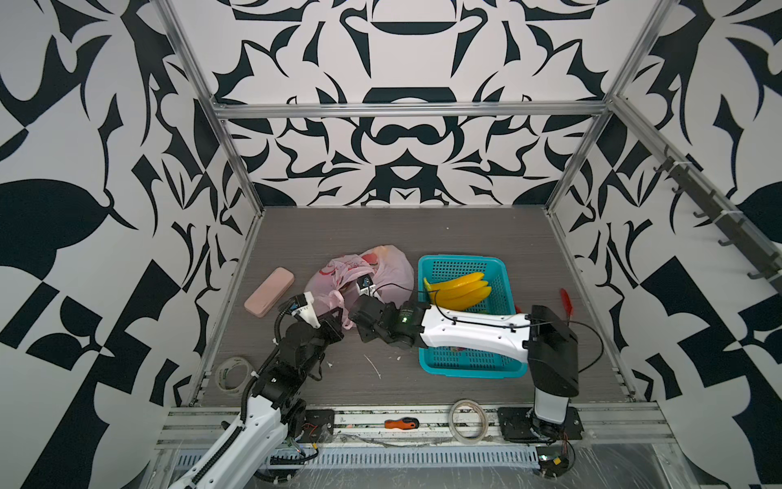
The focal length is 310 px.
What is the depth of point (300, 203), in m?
1.284
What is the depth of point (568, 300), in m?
0.950
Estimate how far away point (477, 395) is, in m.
0.801
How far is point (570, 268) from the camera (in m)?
1.090
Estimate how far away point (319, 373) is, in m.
0.736
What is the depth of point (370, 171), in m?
1.155
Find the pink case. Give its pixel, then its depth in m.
(261, 300), 0.944 m
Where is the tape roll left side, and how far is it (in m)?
(227, 363), 0.814 m
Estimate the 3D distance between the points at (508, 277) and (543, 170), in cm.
50.1
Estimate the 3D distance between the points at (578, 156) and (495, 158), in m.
0.279
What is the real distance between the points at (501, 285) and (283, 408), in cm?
65.6
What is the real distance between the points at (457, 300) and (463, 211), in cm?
45.8
